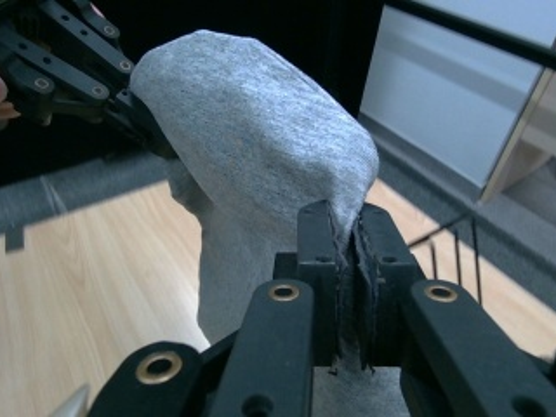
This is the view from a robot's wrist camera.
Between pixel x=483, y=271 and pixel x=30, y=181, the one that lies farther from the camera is pixel x=30, y=181.
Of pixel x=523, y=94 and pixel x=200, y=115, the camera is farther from pixel x=523, y=94.
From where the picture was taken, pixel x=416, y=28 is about 57.5 in away.
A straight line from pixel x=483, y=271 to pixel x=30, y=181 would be 64.7 in long.
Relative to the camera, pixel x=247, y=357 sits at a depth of 2.1 in.
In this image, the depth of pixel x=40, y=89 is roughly 6.9 in.
